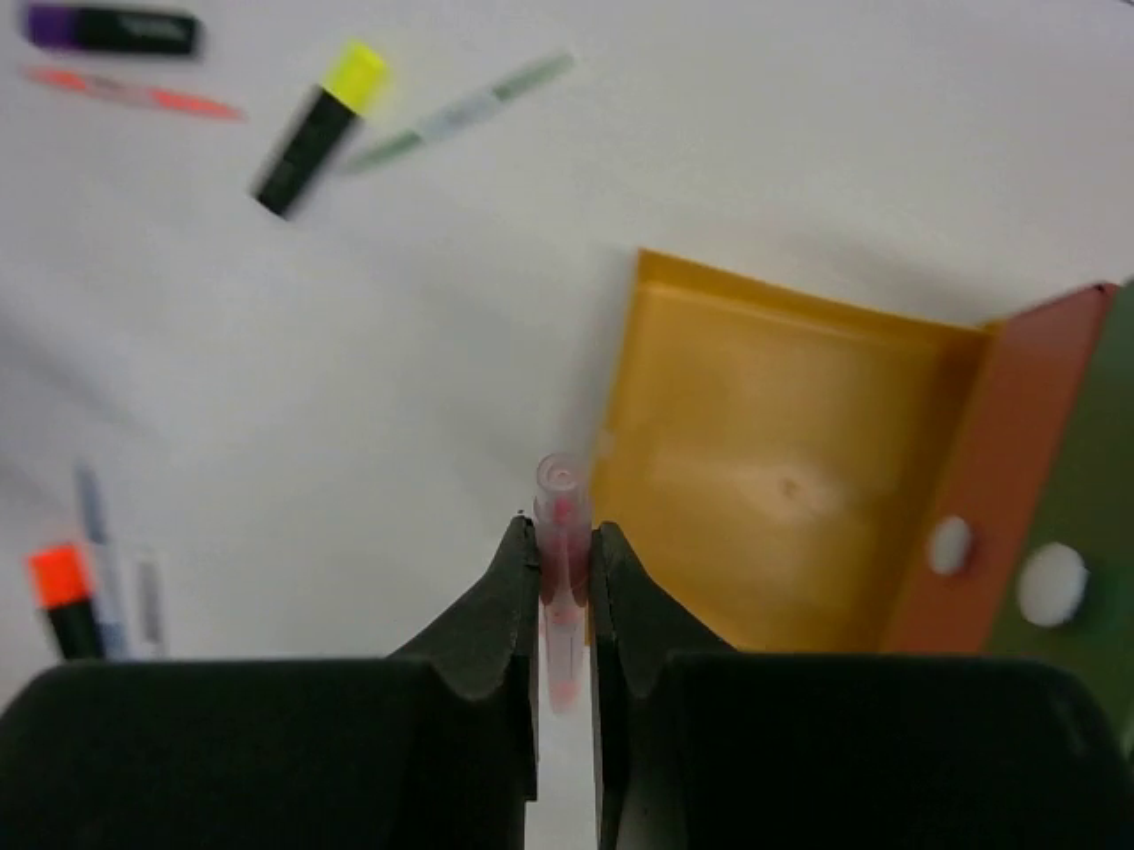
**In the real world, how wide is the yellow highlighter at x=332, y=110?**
roughly 23mm

